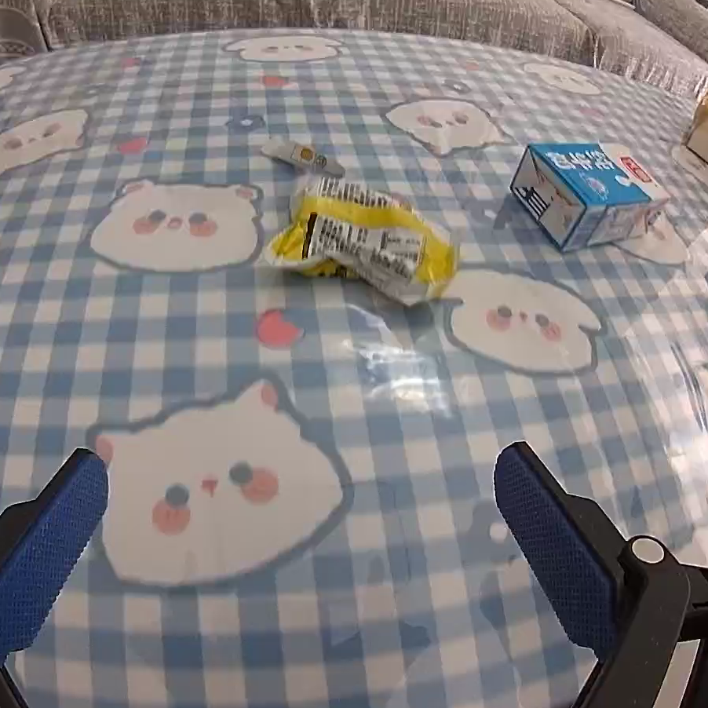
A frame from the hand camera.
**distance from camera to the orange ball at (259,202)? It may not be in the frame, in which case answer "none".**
none

**The crumpled yellow plastic snack wrapper at (365,243) — real length? It may not be in the frame, in which case answer "none".**
approximately 92 millimeters

**Is there a blue-and-white milk carton in this image? (yes/no)**
yes

